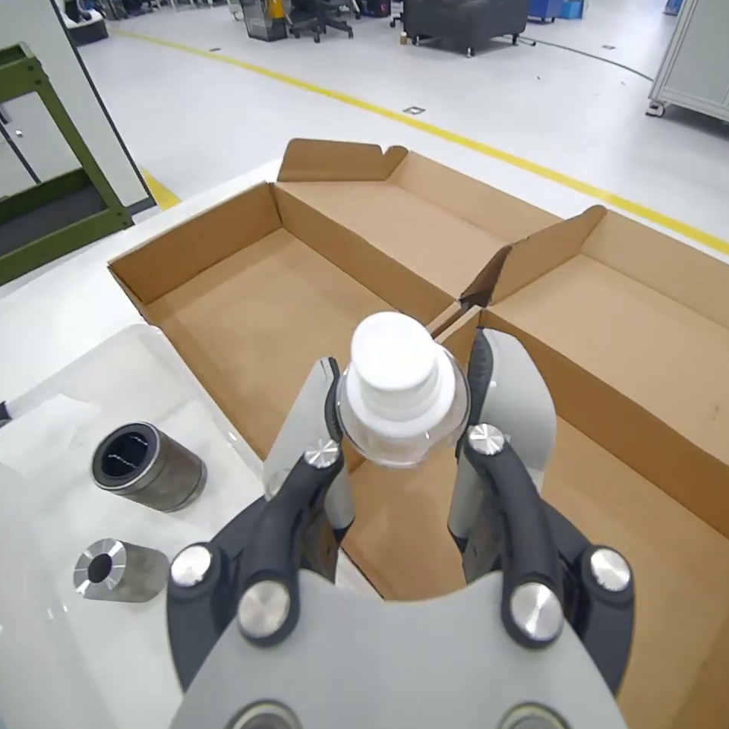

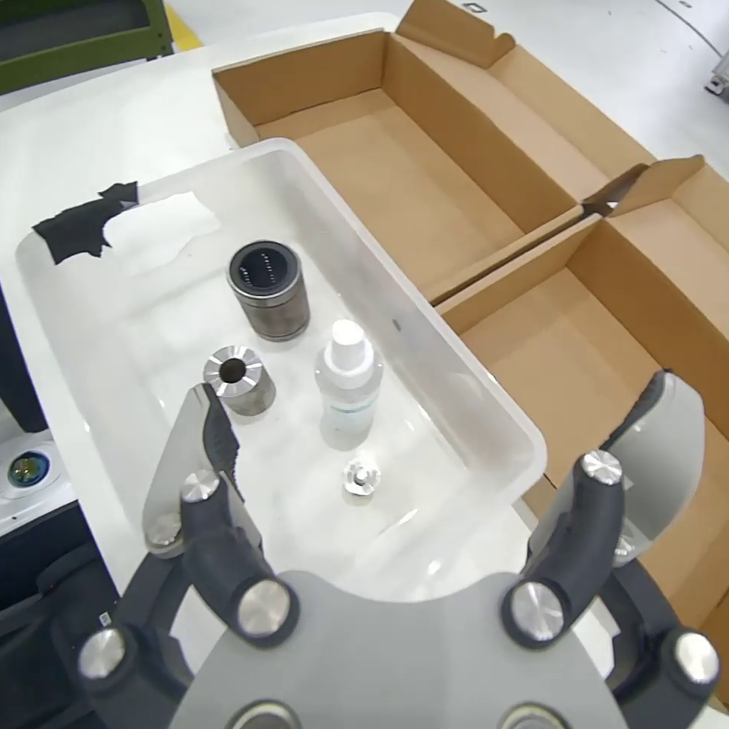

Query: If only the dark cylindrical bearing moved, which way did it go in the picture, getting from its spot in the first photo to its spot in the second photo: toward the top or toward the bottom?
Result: toward the top
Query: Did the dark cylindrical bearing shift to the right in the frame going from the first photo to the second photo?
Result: yes
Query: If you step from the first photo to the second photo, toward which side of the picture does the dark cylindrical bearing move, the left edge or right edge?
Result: right edge
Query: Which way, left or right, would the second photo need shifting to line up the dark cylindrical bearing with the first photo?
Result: left
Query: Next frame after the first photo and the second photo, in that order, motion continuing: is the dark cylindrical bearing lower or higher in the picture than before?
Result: higher
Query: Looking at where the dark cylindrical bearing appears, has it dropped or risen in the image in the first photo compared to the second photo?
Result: dropped
